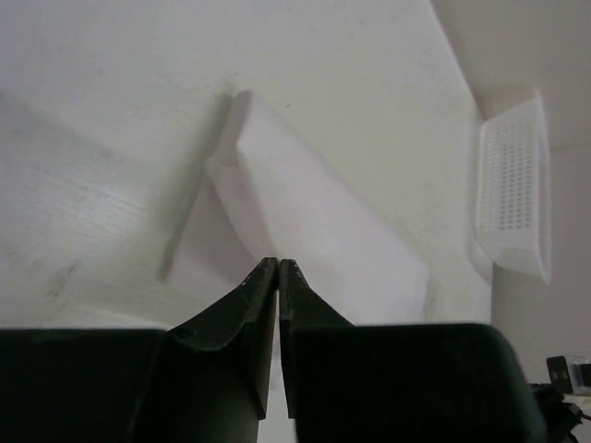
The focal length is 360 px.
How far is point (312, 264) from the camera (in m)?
0.285
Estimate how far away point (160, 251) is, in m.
0.202
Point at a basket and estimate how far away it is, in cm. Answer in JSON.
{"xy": [513, 174], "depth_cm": 66.2}
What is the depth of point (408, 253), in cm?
44.5
